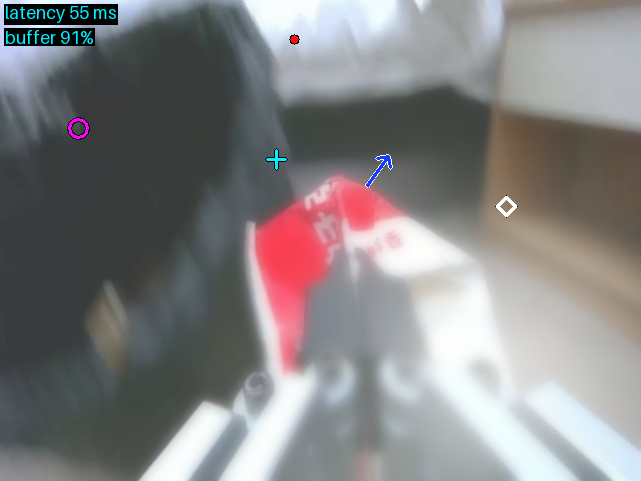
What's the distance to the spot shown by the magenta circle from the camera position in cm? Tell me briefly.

32.4 cm, roughly.

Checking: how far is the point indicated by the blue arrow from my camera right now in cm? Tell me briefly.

Roughly 88.6 cm.

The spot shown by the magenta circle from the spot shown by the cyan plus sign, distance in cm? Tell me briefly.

Just about 19.9 cm.

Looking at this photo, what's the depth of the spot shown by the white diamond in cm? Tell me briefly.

91.3 cm.

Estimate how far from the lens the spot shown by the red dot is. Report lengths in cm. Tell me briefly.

I'd say 65.5 cm.

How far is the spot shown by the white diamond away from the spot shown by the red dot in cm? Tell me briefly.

Straight line: 60.9 cm.

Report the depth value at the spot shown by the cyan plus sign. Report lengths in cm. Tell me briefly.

25.6 cm.

